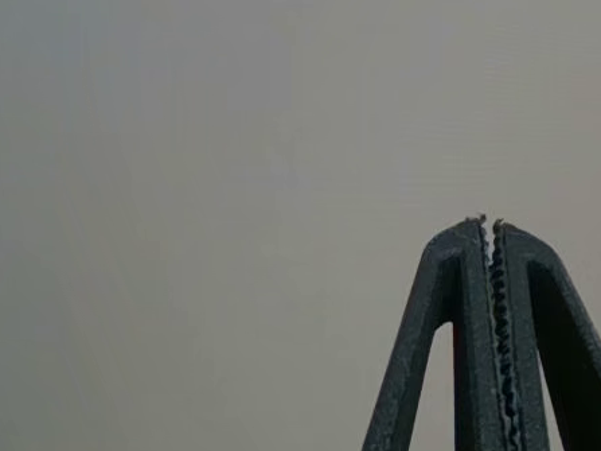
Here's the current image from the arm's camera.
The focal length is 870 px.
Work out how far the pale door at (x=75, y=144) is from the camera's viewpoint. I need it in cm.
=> 54.7 centimeters
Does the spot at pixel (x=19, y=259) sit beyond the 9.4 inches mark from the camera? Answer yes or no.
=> Yes
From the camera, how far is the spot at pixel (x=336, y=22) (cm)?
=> 50.0 centimeters
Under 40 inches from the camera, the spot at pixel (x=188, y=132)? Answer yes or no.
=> Yes
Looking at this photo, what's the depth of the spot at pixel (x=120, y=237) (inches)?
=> 23.0 inches
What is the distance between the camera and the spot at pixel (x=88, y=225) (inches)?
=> 22.8 inches
